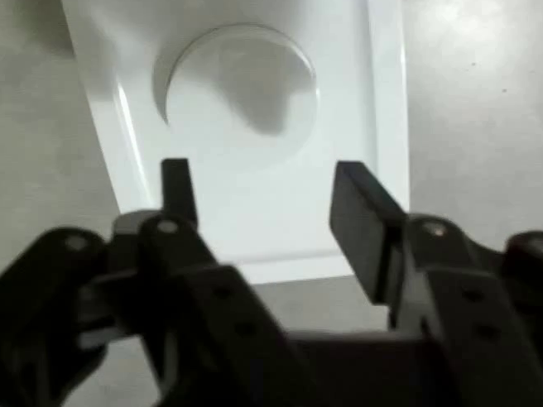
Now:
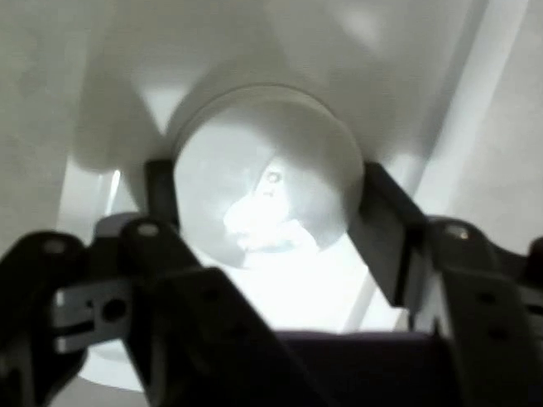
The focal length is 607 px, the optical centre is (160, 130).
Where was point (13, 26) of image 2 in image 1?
[31, 115]
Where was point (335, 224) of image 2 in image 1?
moved
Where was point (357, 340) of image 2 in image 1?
on the gripper
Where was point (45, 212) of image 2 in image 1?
hidden
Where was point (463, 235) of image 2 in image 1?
on the gripper
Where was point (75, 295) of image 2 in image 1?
on the gripper
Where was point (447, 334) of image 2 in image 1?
on the gripper
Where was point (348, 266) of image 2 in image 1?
hidden
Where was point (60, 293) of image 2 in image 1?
on the gripper
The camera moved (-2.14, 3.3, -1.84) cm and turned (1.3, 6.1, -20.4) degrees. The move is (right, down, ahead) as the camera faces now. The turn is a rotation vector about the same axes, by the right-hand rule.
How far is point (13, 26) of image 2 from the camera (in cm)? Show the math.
In image 1: (31, 115)
Lens distortion: small
With the camera's turn undone = (31, 115) rotated by (-1.3, -6.1, 20.4) degrees = (-25, 71)
Shift in y = 71 - 26 = 45 px
Pixels from centre = 71 - 130 = -59 px
Depth = (focal length * move down - pixels from centre * move ahead) / shift = (607 * 3.3 - (-59) * (-1.84)) / 45 = (2003.1 - 108.56) / 45 = 1894.54 / 45 = 42.1 cm
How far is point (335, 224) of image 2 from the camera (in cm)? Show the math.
In image 1: it moved, so can't triangulate
Estimated depth ~ 16.3 cm
